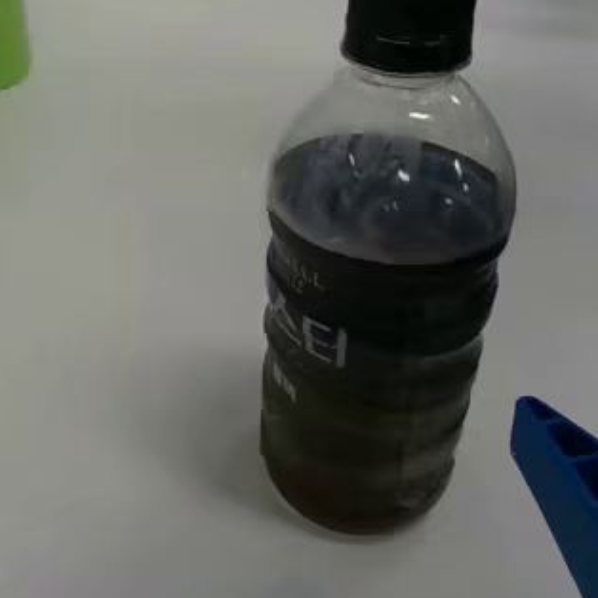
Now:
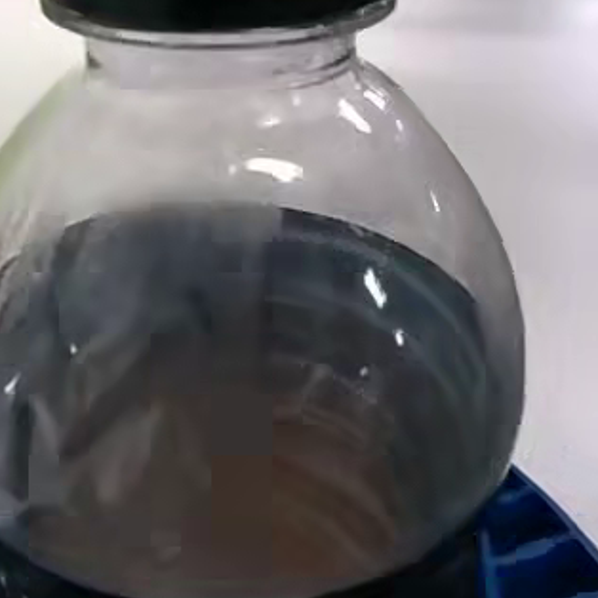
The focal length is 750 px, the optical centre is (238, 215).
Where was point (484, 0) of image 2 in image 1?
[560, 8]
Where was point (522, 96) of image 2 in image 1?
[583, 92]
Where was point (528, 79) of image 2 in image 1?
[590, 79]
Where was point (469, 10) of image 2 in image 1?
[546, 17]
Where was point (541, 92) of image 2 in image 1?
out of view
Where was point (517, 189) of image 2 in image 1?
[568, 164]
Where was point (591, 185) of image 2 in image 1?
out of view
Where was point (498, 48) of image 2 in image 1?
[567, 51]
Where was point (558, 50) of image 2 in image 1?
out of view
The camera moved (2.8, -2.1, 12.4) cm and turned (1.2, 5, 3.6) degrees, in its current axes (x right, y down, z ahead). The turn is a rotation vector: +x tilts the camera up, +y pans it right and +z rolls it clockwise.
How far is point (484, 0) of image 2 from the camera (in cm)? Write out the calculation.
Match in image 1: (560, 8)
Lens distortion: small
Corrected for the turn = (560, 8) rotated by (-1.2, -5, -3.6) degrees = (471, 14)
Disparity in y = 14 - 0 = 14 px
Pixels from centre = 14 - 215 = -201 px
Depth = (focal length * move down - pixels from centre * move ahead) / disparity = (750 * (-2.1) - (-201) * 12.4) / 14 = (-1575 - (-2492.4)) / 14 = 917.4 / 14 = 65.5 cm
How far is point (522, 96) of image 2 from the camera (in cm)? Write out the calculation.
Match in image 1: (583, 92)
Lens distortion: small
Corrected for the turn = (583, 92) rotated by (-1.2, -5, -3.6) degrees = (498, 93)
Disparity in x = 498 - 522 = -24 px
Pixels from centre = 498 - 238 = 260 px
Depth = (focal length * move right - pixels from centre * move ahead) / disparity = (750 * 2.8 - 260 * 12.4) / (-24) = (2100 - 3224) / (-24) = -1124 / (-24) = 46.8 cm
